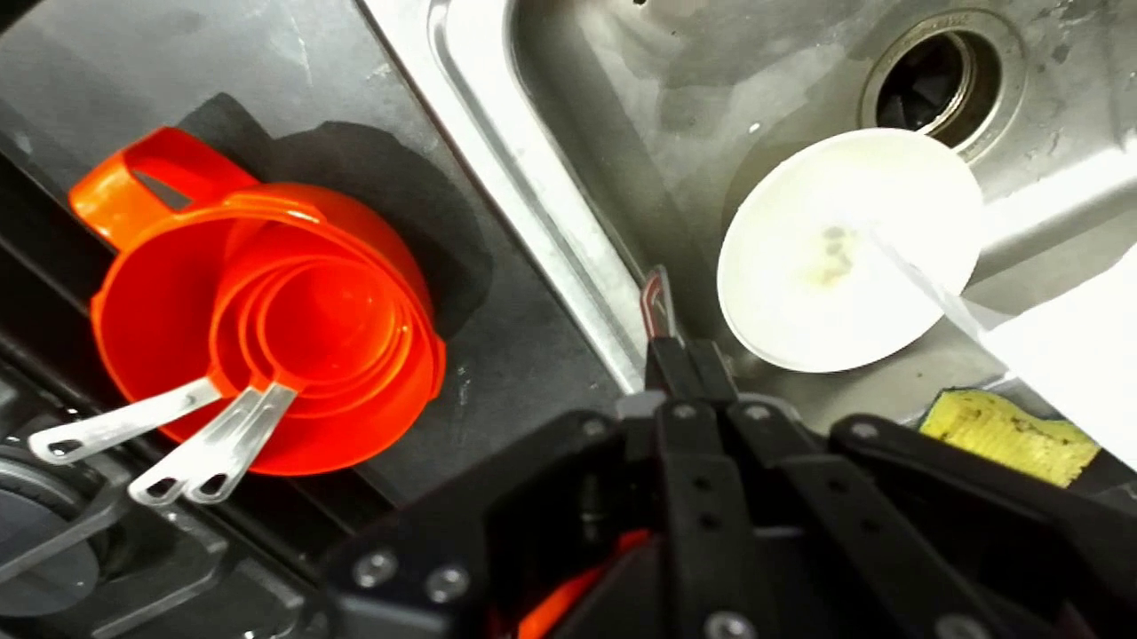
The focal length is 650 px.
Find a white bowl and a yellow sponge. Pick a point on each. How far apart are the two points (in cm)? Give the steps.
White bowl: pixel (835, 267), depth ≈ 47.1 cm
Yellow sponge: pixel (1013, 435), depth ≈ 40.7 cm
Gap in the image plane ≈ 13.9 cm
Depth gap = 47.1 - 40.7 = 6.4 cm
Distance = √(gap in the image plane² + depth gap²) = √(13.9² + 6.4²) = 15.3 cm
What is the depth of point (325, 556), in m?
0.390
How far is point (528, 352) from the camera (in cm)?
39.3
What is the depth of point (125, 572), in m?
0.395
